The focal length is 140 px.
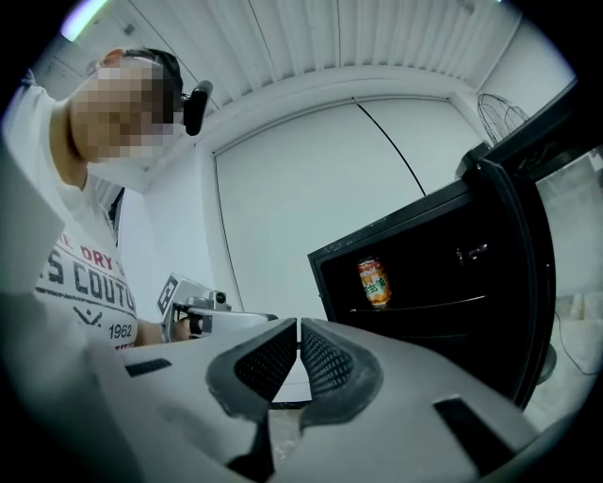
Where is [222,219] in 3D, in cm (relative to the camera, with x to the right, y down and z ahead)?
(-71.3, -20.6, 117.8)

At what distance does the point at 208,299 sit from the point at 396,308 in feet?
1.10

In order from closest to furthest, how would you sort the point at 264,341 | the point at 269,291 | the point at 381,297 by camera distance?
the point at 264,341, the point at 381,297, the point at 269,291

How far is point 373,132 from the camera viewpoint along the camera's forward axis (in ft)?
3.53

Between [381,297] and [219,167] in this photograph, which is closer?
[381,297]

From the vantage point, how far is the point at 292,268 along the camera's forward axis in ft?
3.28

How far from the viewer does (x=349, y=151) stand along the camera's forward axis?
1081 millimetres

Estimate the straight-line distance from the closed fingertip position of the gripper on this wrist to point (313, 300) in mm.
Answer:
911

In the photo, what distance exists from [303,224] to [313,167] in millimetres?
509

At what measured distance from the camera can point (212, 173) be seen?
125.1 cm

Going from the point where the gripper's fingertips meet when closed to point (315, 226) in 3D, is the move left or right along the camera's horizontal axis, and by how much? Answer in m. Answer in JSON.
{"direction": "right", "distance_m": 0.103}

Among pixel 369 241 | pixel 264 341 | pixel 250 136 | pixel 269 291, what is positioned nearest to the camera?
pixel 264 341

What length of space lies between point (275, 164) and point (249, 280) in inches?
40.02

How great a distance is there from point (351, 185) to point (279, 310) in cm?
109.3

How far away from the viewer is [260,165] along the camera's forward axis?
3.940 ft

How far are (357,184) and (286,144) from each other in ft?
2.51

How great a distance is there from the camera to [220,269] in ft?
3.19

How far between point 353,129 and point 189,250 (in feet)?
5.93

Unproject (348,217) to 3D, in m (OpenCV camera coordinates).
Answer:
(0.335, -0.180, 0.996)

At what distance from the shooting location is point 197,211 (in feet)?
3.29

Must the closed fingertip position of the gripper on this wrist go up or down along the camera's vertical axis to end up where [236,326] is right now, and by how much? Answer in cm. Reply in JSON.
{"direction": "down", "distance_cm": 3.1}

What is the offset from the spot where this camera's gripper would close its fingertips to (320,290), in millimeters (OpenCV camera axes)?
(54, 65, 232)

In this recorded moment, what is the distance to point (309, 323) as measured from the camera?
0.328 ft

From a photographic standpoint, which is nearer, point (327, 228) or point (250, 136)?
point (327, 228)

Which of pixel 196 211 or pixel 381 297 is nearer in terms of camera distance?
pixel 381 297

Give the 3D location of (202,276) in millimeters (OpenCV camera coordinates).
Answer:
(-732, 254, 905)

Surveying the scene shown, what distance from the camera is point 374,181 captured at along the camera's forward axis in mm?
1006
